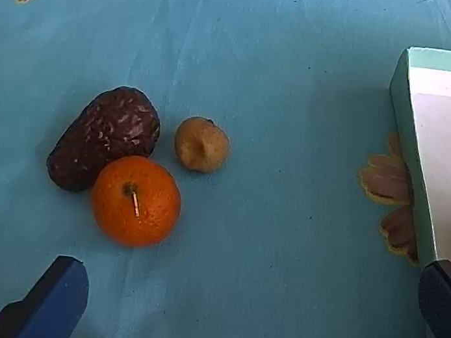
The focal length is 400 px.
The physical width of the orange at (136, 202) comes out to 3.5 centimeters.
